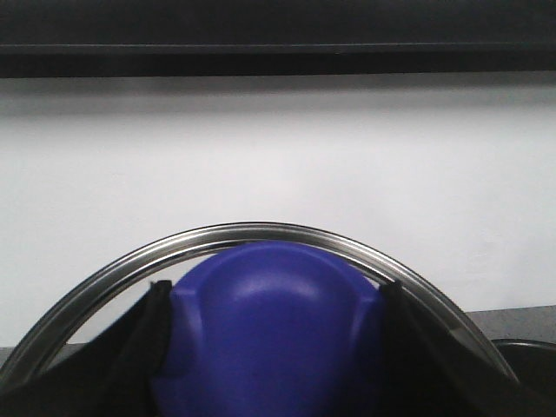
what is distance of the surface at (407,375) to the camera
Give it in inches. around 3.9 in
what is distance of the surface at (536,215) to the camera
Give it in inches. around 18.5 in
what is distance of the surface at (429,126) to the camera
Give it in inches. around 16.5 in
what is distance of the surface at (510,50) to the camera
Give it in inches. around 12.9 in
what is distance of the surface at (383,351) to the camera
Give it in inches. around 4.1 in
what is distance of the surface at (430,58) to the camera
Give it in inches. around 12.8 in
